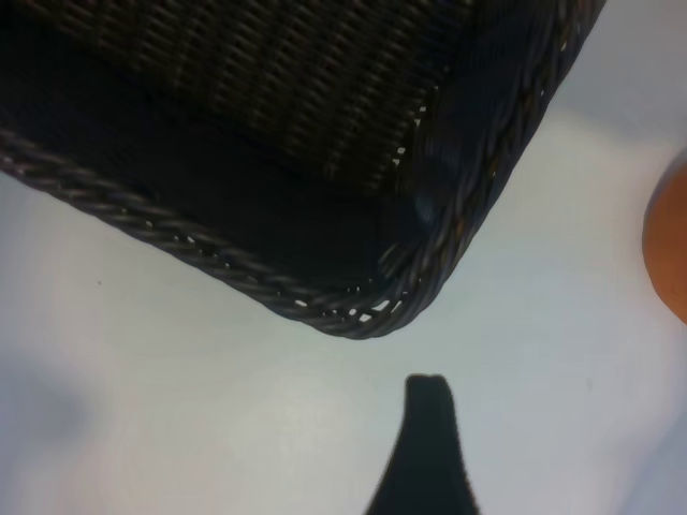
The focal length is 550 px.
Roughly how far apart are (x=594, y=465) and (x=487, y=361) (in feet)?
0.264

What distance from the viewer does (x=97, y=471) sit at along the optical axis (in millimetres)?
322

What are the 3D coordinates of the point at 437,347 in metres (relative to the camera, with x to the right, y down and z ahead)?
(0.051, 0.057, 0.308)

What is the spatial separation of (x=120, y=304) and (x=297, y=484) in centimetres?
14.5

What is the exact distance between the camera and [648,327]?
0.301m

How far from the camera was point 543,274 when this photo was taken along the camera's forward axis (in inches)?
11.92

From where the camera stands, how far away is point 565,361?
11.97 inches

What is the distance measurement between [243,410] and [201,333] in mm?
50

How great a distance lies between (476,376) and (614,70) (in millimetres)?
179

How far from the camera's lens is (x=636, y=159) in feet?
0.962

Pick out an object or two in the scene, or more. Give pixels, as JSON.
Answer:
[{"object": "orange", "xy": [673, 241]}]

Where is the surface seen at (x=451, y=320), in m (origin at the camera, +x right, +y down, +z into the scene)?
(0.058, 0.042, 0.307)

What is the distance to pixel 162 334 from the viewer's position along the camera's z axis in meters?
0.319

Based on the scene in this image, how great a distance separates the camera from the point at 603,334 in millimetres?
302

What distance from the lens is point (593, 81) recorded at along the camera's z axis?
0.293 meters
